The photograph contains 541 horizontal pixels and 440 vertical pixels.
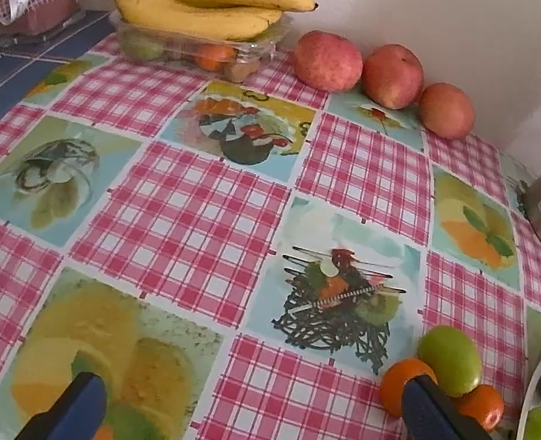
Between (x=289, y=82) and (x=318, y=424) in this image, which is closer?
(x=318, y=424)

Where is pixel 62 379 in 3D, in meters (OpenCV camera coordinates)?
(-0.119, 0.088, 0.163)

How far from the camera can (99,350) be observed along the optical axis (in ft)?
0.59

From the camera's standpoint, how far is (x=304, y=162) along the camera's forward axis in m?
0.31

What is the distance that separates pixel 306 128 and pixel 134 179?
0.546 feet

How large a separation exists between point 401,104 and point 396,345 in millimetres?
291

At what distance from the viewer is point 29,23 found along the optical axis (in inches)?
13.64

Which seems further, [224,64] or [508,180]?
[508,180]

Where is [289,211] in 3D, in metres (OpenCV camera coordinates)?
(0.014, -0.006, 0.272)

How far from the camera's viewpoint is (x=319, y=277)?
0.24m

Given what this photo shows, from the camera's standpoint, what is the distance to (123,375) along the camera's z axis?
0.17 m

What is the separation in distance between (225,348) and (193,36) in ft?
0.97

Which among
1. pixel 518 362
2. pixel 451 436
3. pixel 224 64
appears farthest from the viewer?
pixel 224 64

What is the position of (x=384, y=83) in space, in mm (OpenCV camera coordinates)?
(133, -161, 380)

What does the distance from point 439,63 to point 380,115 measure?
123 millimetres

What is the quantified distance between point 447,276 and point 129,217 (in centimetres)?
25.6

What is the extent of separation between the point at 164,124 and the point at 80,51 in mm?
204

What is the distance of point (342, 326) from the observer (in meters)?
0.22

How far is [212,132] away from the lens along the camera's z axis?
1.000ft

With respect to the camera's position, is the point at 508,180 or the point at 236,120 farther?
the point at 508,180

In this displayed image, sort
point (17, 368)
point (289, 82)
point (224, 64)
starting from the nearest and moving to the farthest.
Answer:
point (17, 368) < point (224, 64) < point (289, 82)

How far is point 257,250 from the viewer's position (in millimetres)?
245

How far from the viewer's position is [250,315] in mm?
215
